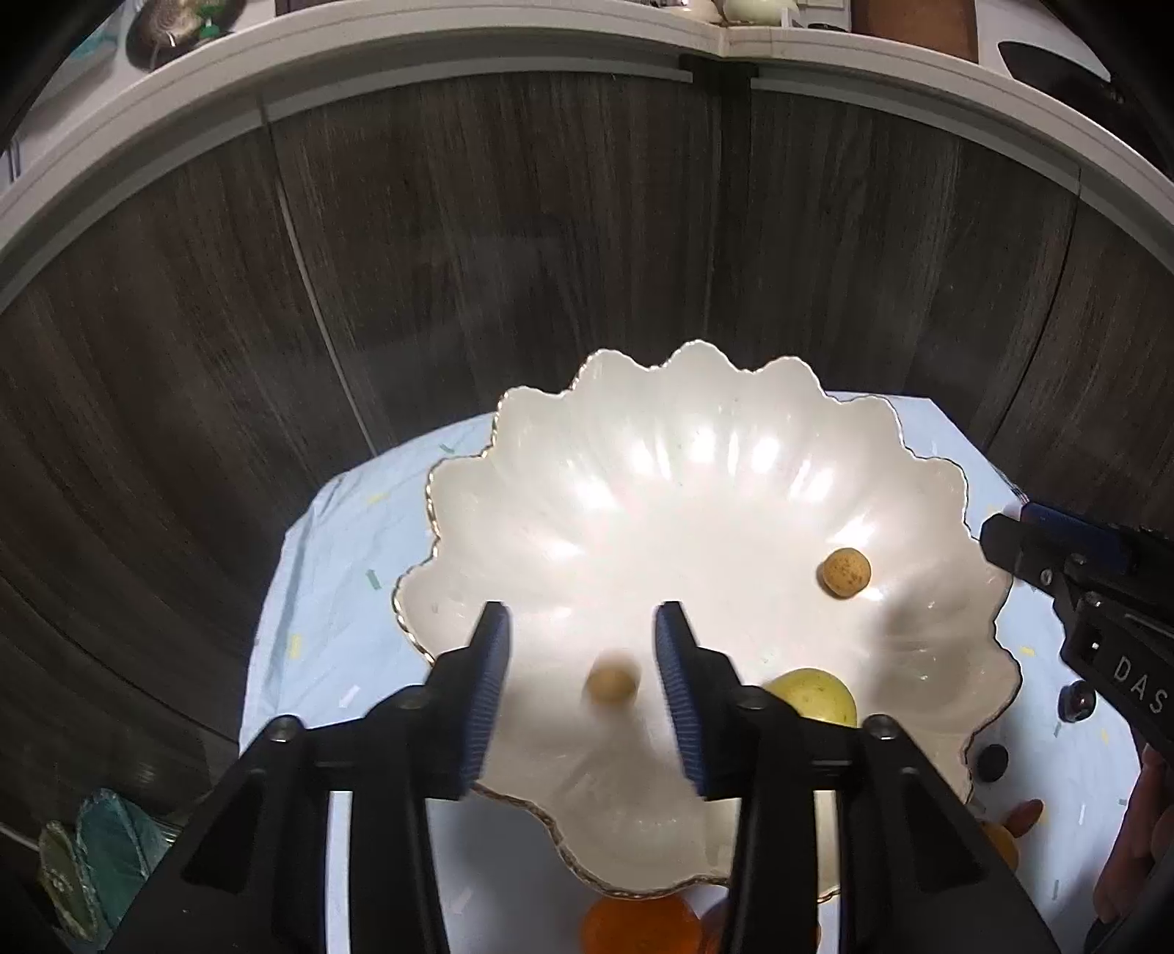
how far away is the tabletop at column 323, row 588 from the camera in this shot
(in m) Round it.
about 0.23 m
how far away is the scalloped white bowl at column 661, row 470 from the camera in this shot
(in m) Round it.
about 0.27 m
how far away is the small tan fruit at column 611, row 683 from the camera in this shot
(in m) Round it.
about 0.18 m
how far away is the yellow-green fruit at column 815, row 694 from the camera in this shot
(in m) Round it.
about 0.14 m
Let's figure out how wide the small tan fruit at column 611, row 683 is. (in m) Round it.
about 0.02 m
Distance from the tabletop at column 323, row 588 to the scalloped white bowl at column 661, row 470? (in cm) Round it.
about 22 cm
